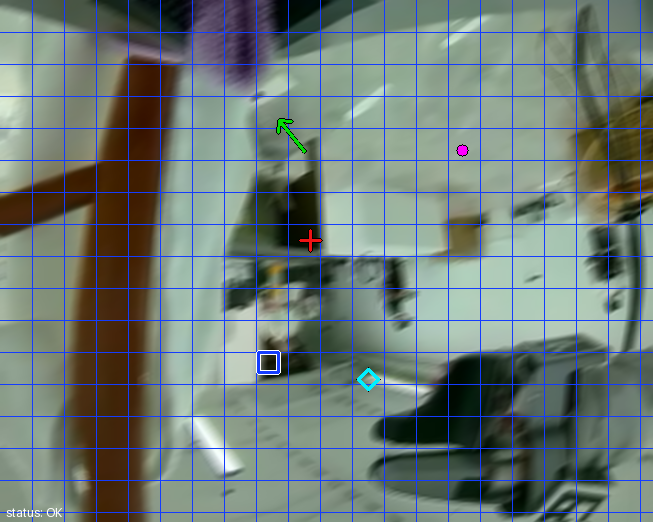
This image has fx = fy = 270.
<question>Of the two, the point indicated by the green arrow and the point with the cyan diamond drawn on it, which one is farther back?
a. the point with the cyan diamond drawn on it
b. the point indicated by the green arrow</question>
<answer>a.</answer>
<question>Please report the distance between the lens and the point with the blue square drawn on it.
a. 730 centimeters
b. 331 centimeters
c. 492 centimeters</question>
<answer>c.</answer>
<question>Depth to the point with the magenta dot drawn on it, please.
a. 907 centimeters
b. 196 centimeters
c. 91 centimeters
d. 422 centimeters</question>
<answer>b.</answer>
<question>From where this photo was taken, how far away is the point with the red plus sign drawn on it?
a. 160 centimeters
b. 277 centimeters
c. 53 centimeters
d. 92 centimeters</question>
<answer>a.</answer>
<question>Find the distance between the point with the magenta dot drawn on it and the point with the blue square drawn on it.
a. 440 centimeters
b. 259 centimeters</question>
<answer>a.</answer>
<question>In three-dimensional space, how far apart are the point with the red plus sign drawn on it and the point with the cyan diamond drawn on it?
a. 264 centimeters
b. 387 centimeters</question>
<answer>b.</answer>
